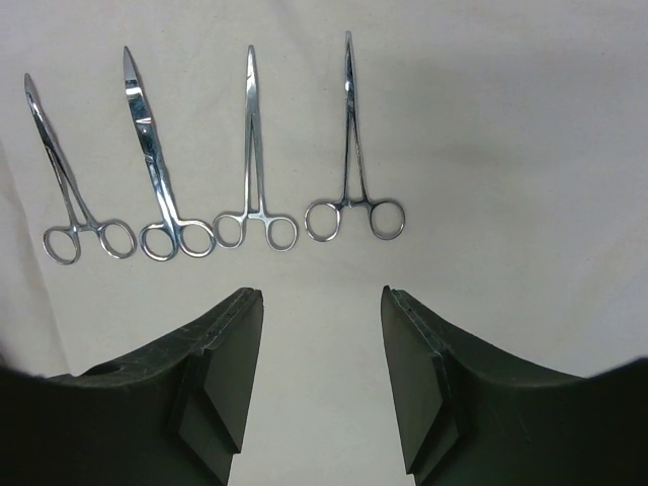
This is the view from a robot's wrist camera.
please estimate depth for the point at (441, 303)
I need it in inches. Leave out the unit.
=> 11.1
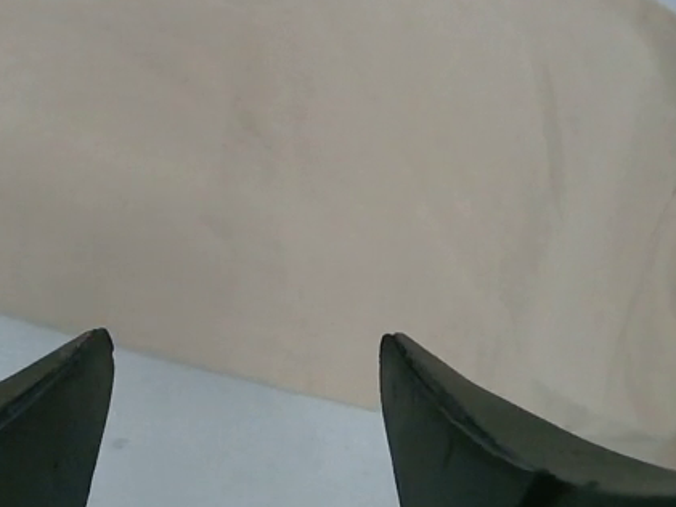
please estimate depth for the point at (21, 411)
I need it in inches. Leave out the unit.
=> 3.5
